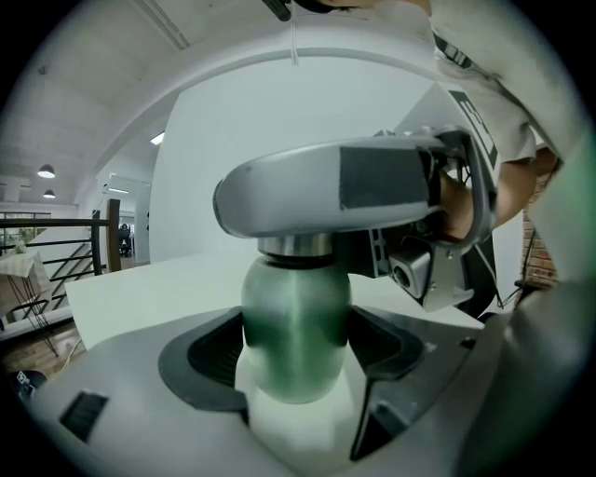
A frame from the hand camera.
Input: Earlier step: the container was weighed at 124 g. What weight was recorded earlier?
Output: 124 g
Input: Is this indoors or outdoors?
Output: Indoors
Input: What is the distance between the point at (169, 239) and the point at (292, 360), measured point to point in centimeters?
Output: 101.9 centimetres
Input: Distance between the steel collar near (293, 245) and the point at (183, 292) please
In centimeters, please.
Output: 27.7 centimetres
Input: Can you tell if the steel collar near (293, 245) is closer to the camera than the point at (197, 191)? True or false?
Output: True
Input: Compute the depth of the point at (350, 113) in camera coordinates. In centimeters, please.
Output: 57.5 centimetres
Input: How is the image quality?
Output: Slightly soft, with fisheye distortion
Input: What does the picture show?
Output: A fisheye view of a gripper around a translucent green rounded object with a metal neck, while another grey gripper-like device held by a person reaches over its top, in a white indoor room.
